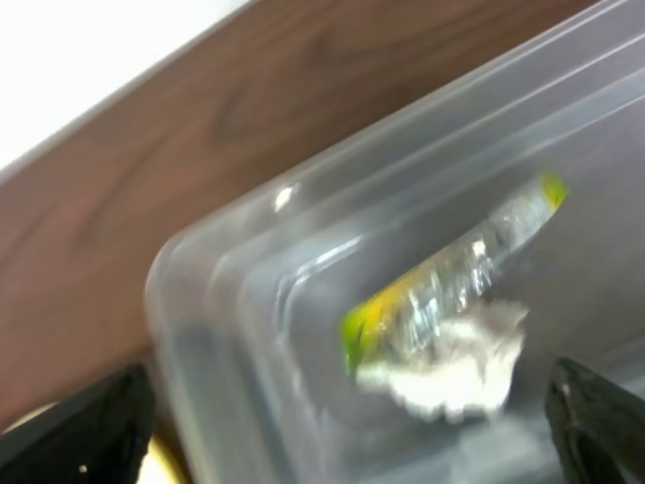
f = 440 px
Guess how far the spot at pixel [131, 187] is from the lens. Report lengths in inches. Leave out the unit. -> 13.7
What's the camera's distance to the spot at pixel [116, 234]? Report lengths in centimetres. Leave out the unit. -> 34.1
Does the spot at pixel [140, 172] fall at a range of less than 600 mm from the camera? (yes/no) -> Yes
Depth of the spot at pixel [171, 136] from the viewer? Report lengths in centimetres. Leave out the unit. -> 34.6
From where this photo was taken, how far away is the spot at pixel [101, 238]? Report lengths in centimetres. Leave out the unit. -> 34.5
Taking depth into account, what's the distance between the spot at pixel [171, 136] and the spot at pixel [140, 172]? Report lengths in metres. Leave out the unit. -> 0.037
